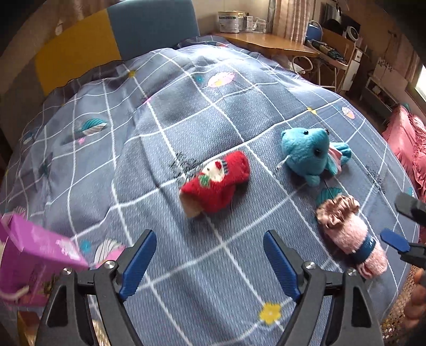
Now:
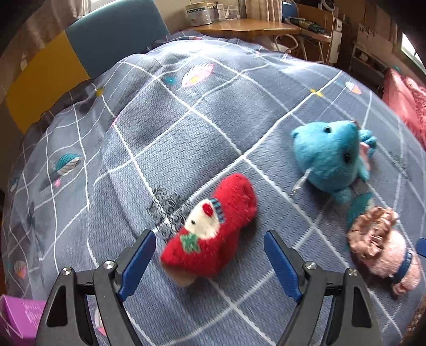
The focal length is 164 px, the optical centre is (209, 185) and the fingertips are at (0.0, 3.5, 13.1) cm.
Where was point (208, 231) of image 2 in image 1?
[217, 177]
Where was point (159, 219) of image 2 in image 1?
[178, 174]
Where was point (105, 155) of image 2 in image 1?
[138, 123]
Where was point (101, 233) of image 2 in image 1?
[126, 178]
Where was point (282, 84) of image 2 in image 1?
[285, 99]
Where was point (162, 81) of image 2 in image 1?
[193, 78]
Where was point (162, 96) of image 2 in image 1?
[191, 90]
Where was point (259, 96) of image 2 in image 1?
[264, 105]
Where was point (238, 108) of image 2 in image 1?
[247, 111]
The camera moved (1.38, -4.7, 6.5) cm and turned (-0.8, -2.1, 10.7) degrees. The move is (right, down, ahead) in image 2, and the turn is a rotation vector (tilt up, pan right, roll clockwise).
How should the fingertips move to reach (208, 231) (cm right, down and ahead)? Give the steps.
Match in image 1: (217, 177)
Lens distortion: small
With the camera's turn undone = (217, 177) rotated by (0.8, 2.1, -10.7) degrees = (221, 173)
Disparity in y = 173 - 231 = -58 px
Pixels from centre = 173 - 185 = -12 px
Depth = (focal length · move down - pixels from centre · move ahead) / disparity = (164 · (-4.7) - (-12) · 6.5) / (-58) = (-770.8 - (-78)) / (-58) = -692.8 / (-58) = 11.9 cm
Right of the camera ≈ 0.0 cm
Down from the camera ≈ 3.5 cm
From the fingertips = (right, down, depth) - fingertips = (0.0, 3.5, 11.9) - (0.0, 3.5, 13.1) = (0.0, 0.0, -1.2) cm
Between the fingers? yes
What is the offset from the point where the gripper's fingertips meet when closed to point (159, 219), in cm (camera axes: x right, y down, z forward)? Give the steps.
Match in image 1: (178, 174)
Lens distortion: small
With the camera's turn undone = (178, 174) rotated by (0.8, 2.1, -10.7) degrees = (182, 177)
Disparity in y = 177 - 219 = -42 px
Pixels from centre = 177 - 185 = -8 px
Depth = (focal length · move down - pixels from centre · move ahead) / disparity = (164 · (-4.7) - (-8) · 6.5) / (-42) = (-770.8 - (-52)) / (-42) = -718.8 / (-42) = 17.1 cm
Right of the camera ≈ -5.4 cm
Down from the camera ≈ 3.8 cm
From the fingertips = (right, down, depth) - fingertips = (-5.4, 3.8, 17.1) - (0.0, 3.5, 13.1) = (-5.4, 0.3, 4.0) cm
Between the fingers? no
